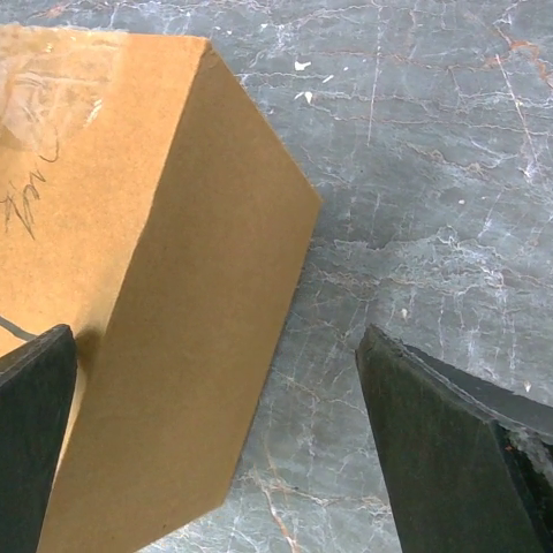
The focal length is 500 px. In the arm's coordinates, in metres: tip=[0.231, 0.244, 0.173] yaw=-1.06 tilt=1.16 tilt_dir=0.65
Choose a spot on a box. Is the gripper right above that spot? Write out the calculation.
Box: pixel (126, 207)
Spot straight below the gripper: (302, 369)
Gap right in the image: about -0.029 m
Gap up in the image: about 0.040 m
Image right, in the arm's axes = (cos(yaw), sin(yaw)) = (cos(-1.06), sin(-1.06)) = (0.489, -0.872)
Image up, in the arm's axes = (-sin(yaw), cos(yaw)) = (0.872, 0.489)
Move = gap right * image right + gap up * image up = -0.029 * (0.489, -0.872) + 0.040 * (0.872, 0.489) = (0.021, 0.045) m
Target = tip + move = (0.231, 0.244) + (0.021, 0.045) = (0.252, 0.289) m
Length of the move = sqrt(0.021^2 + 0.045^2) = 0.050 m
Lined up (within 0.02 m)? 0.050 >= 0.02, so no
